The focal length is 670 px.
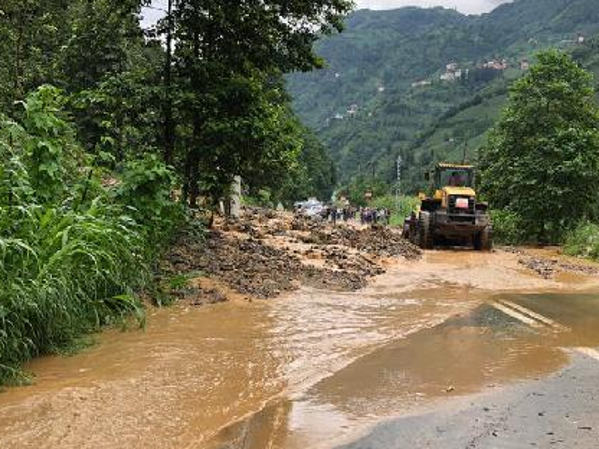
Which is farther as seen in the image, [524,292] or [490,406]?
[524,292]

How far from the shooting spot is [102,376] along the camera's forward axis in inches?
231

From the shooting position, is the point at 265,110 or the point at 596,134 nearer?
the point at 265,110

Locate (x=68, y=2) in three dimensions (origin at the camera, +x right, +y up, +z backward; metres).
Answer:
(-9.42, 9.09, -27.35)

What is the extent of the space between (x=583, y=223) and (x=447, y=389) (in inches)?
922

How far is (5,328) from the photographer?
585 centimetres

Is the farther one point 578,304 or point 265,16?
point 265,16

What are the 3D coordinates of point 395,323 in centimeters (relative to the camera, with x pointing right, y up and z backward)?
(131, -134, -906)

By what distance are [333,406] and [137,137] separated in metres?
9.92

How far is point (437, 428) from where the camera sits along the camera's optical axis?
473 cm

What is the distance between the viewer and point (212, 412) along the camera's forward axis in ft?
17.1

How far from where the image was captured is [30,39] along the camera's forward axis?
77.2 feet

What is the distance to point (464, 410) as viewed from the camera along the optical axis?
5119 millimetres

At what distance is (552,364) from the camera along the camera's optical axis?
6582 millimetres

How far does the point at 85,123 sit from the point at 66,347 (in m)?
19.3

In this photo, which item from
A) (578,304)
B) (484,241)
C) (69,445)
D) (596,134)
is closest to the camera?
(69,445)

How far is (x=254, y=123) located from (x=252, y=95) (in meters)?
0.71

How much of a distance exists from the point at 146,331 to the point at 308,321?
2.22m

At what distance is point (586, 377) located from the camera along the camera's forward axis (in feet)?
19.8

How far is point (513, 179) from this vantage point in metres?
27.8

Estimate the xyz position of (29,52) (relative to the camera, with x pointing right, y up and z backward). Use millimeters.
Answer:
(-9094, 5809, -22694)

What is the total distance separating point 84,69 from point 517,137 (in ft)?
59.8

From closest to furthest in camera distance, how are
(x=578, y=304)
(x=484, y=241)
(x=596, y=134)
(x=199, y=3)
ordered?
(x=578, y=304), (x=199, y=3), (x=484, y=241), (x=596, y=134)
